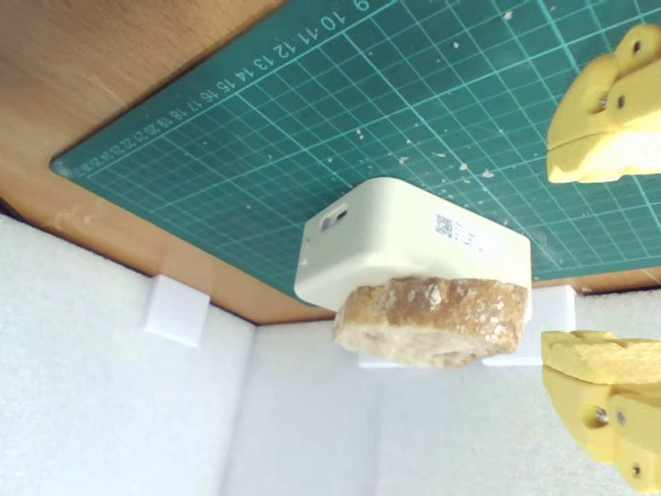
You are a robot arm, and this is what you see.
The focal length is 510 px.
How far is it from point (372, 409) over to the bread at (432, 319)? Answer: 0.283 meters
What is the depth value of the bread at (432, 319)? Answer: 0.298 meters
What is the depth separation between point (438, 91) and point (372, 409), the farther of the two? Answer: 0.284 meters
Work out how far the block at (412, 242) is from the camera's viewpoint. Answer: 0.327 meters
What depth would a depth sensor at the camera report for point (513, 78)? Answer: 0.252 meters
What depth would a depth sensor at the camera report for point (248, 329)? Answer: 0.692 meters
I want to know how far point (505, 263) is from the camera. Answer: 0.367 meters
I'd like the distance from the camera to point (168, 279). Answer: 0.593 meters
